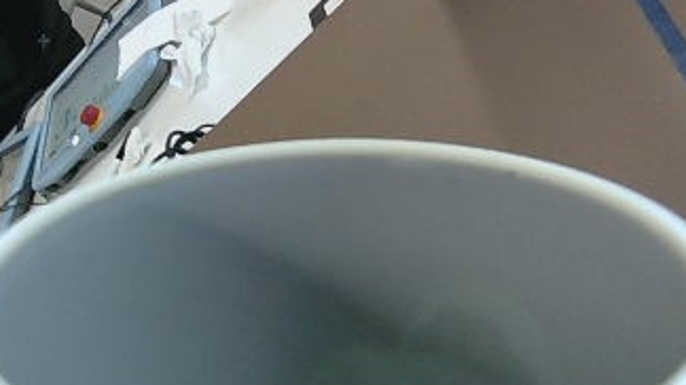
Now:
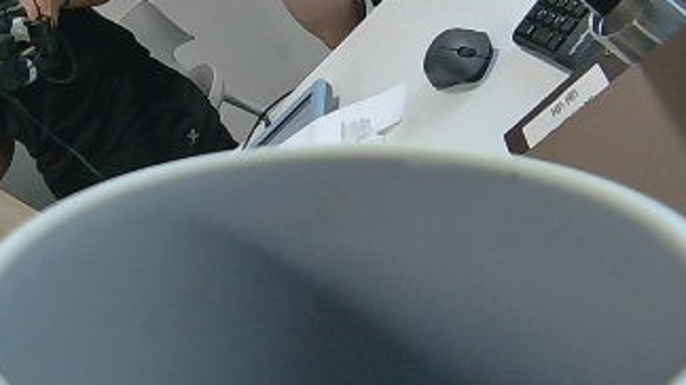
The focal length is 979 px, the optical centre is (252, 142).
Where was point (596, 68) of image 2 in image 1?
out of view
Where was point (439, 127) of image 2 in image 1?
[264, 15]
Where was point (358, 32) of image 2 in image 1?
out of view
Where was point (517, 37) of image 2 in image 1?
out of view
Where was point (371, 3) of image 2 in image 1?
out of view
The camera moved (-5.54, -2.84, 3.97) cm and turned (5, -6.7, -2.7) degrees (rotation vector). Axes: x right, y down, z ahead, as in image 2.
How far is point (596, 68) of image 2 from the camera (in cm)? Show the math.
In image 1: out of view, so can't triangulate
Depth ≈ 77.2 cm
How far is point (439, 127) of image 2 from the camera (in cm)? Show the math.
In image 1: (264, 15)
Lens distortion: small
Corrected for the turn = (264, 15) rotated by (-5, 6.7, 2.7) degrees = (383, 104)
Shift in x = 383 - 439 = -56 px
Pixels from centre = 383 - 252 = 131 px
Depth = (focal length × move right - pixels from centre × move ahead) / shift = (979 × (-5.54) - 131 × 3.97) / (-56) = (-5423.66 - 520.07) / (-56) = -5943.73 / (-56) = 106.1 cm
